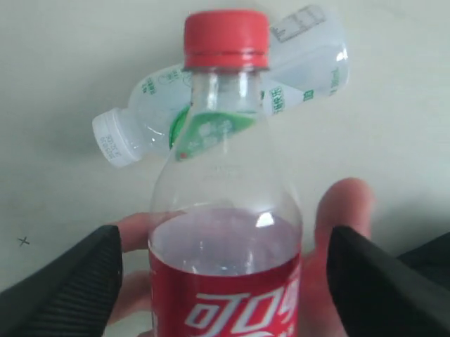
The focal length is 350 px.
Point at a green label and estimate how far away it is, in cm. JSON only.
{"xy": [209, 128], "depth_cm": 11.4}
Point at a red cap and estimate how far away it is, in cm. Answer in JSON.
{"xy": [226, 38], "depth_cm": 10.4}
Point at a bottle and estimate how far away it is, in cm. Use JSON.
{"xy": [308, 50], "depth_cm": 21.9}
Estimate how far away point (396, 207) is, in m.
0.29
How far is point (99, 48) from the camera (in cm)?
28.0
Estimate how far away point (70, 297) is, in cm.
7.7
